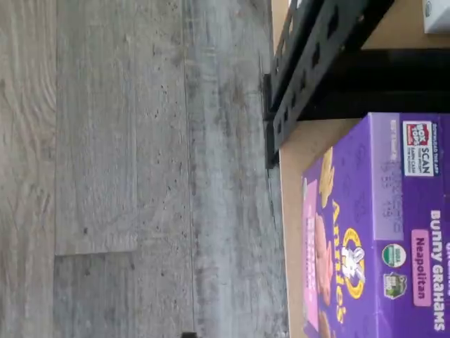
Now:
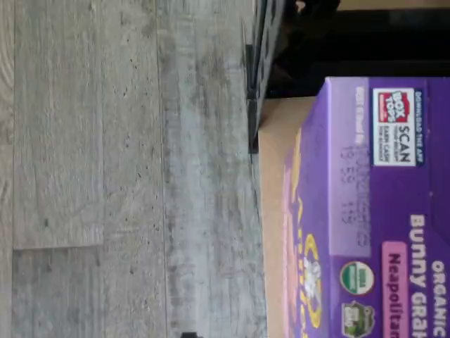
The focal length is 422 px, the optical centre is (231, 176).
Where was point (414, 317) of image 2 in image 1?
[434, 282]
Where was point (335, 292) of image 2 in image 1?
[379, 266]
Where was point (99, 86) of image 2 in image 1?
[133, 109]
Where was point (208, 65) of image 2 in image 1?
[229, 90]
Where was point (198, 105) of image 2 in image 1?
[221, 125]
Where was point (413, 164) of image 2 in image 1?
[432, 174]
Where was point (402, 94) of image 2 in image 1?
[423, 125]
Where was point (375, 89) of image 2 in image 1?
[404, 121]
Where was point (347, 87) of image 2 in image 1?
[384, 120]
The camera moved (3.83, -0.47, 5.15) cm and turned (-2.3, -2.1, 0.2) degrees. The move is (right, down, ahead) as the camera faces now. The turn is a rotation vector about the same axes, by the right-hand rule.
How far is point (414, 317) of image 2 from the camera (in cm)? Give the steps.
In image 1: (434, 282)
Lens distortion: small
Corrected for the turn = (434, 282) rotated by (2.3, 2.1, -0.2) degrees = (452, 265)
Shift in y = 265 - 317 = -52 px
Pixels from centre = 265 - 176 = 89 px
Depth = (focal length * move down - pixels from centre * move ahead) / shift = (422 * (-0.47) - 89 * 5.15) / (-52) = (-198.34 - 458.35) / (-52) = -656.69 / (-52) = 12.6 cm
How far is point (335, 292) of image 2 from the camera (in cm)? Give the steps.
In image 1: (379, 266)
Lens distortion: small
Corrected for the turn = (379, 266) rotated by (2.3, 2.1, -0.2) degrees = (396, 249)
Shift in x = 396 - 335 = 61 px
Pixels from centre = 396 - 231 = 165 px
Depth = (focal length * move right - pixels from centre * move ahead) / shift = (422 * 3.83 - 165 * 5.15) / 61 = (1616.26 - 849.75) / 61 = 766.51 / 61 = 12.6 cm
